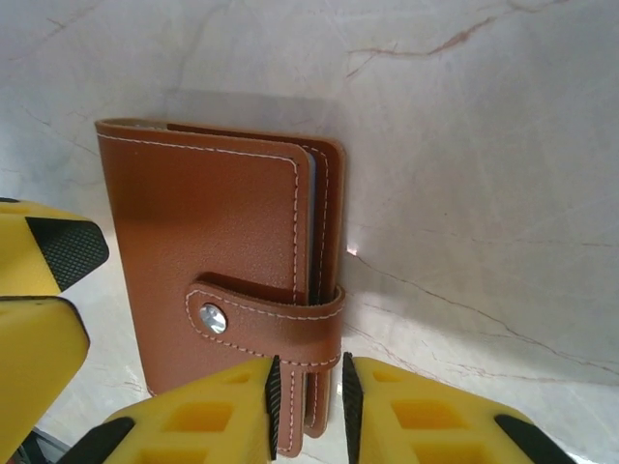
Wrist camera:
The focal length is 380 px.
[request] What's the camera's distance to the card holder near x=213, y=222 (millimetres)?
[reply] 103
[request] Please report the distance between the lens and the spot at x=32, y=196. Give it in millimetres.
[reply] 174
[request] Where along the depth axis is the spot at x=539, y=277, counting from the camera (millimetres)?
[reply] 86
[request] Estimate how far from the lens the spot at x=157, y=357 is. Give it in millimetres.
[reply] 139
[request] How far does the spot at x=538, y=175 lie from the point of view of this shot (millimetres)?
[reply] 79
[request] Is the gap between the camera and the spot at x=382, y=106 smaller than 60 millimetres? Reply YES or NO.
[reply] NO.
